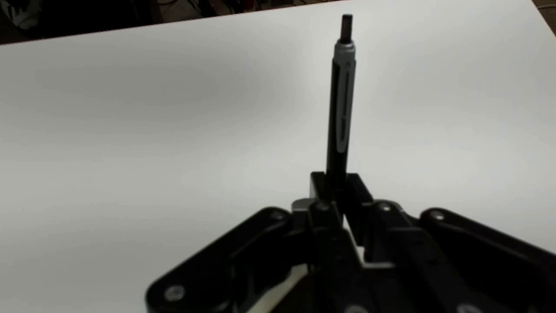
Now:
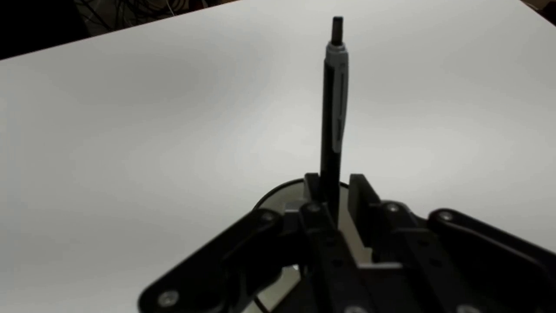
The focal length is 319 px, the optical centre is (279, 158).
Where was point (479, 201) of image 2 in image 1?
hidden
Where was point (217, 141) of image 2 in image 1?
[228, 150]
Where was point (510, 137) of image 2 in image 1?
[493, 203]
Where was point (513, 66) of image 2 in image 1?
[528, 132]
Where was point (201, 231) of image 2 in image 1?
[197, 226]
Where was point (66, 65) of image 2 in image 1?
[119, 52]
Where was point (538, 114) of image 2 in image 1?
[531, 187]
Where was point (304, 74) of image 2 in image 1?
[320, 101]
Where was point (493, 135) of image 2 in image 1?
[477, 198]
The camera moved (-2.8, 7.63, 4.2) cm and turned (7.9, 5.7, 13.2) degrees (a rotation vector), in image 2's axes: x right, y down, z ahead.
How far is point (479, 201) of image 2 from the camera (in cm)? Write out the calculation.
In image 1: hidden, so can't triangulate
Depth by eye ≈ 31.2 cm
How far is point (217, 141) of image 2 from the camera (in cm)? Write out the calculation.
In image 1: (228, 150)
Lens distortion: small
With the camera's turn undone = (228, 150) rotated by (-7.9, -5.7, -13.2) degrees = (199, 210)
Parallax in y = 210 - 141 = 69 px
Pixels from centre = 210 - 158 = 52 px
Depth = (focal length * move down - pixels from centre * move ahead) / parallax = (319 * 7.63 - 52 * 4.2) / 69 = (2433.97 - 218.4) / 69 = 2215.57 / 69 = 32.1 cm
